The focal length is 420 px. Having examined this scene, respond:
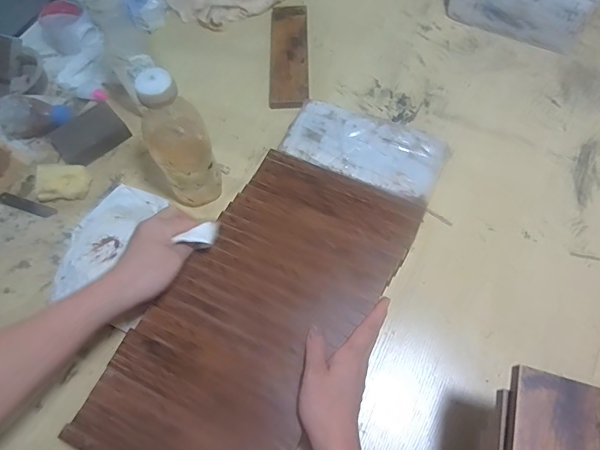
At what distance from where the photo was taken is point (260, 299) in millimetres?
472

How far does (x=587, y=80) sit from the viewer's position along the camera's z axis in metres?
0.641

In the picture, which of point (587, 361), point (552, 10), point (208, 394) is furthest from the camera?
point (552, 10)

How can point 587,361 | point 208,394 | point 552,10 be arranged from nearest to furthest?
point 208,394
point 587,361
point 552,10

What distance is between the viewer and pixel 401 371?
0.483 meters

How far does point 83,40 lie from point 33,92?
0.127 meters

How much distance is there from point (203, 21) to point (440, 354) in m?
0.670

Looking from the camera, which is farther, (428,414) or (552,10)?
(552,10)

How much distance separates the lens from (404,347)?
19.51 inches

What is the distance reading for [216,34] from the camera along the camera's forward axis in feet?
2.421

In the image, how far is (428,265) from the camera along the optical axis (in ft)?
1.763

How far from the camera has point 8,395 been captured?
35.3 cm

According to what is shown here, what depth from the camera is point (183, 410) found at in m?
0.430

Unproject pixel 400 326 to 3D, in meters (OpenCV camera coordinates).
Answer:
(0.122, 0.123, 0.506)

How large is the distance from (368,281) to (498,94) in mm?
387

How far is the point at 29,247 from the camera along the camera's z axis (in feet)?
1.902

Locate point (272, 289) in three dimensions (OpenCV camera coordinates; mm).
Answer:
(-31, 74, 476)

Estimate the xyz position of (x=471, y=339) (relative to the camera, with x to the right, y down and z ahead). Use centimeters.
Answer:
(20.5, 13.7, 49.8)

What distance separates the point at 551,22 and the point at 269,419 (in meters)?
0.683

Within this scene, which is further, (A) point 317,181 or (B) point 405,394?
(A) point 317,181

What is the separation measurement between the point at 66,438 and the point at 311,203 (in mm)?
357

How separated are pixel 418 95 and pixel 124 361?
55.5 cm

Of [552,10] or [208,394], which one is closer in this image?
[208,394]
